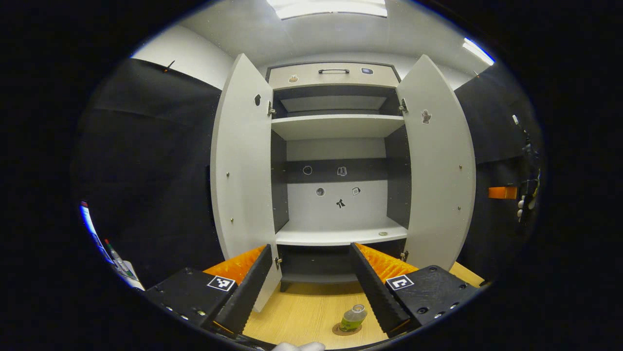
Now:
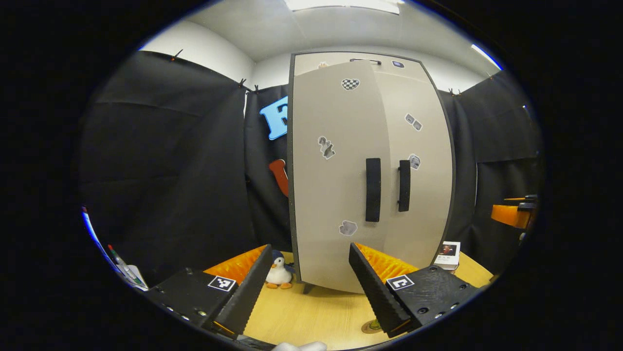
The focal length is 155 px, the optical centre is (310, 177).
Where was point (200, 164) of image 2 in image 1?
[190, 170]
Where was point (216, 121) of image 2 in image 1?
[206, 130]
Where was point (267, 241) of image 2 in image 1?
hidden
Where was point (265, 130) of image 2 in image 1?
hidden
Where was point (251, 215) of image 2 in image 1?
hidden
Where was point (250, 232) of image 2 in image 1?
hidden
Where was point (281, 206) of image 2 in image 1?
hidden
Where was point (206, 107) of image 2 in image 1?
[196, 117]
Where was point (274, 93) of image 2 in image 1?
hidden
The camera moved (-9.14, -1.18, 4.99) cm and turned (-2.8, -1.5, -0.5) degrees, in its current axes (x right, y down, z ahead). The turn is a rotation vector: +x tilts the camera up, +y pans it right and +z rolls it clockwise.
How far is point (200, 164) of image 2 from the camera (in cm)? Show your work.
Match in image 1: (190, 170)
Lens distortion: too large to triangulate
Estimated depth ≈ 69.5 cm
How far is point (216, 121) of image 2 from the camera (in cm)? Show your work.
Match in image 1: (206, 130)
Lens distortion: too large to triangulate
Estimated depth ≈ 78.2 cm
